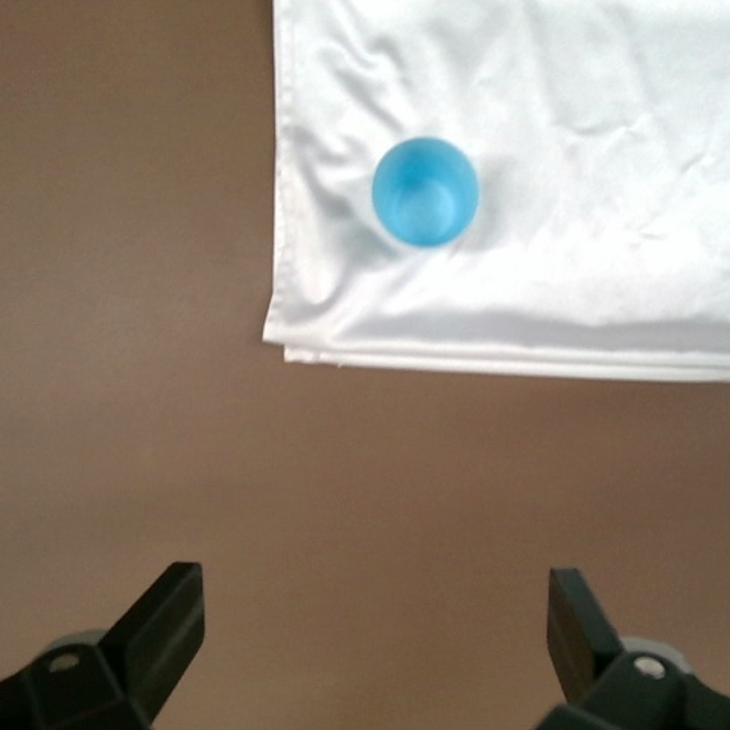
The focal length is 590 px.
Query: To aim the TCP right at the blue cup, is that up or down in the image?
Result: up
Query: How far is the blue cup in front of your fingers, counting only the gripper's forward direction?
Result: 33.5 cm
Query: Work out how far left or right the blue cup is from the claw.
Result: right 1.9 cm
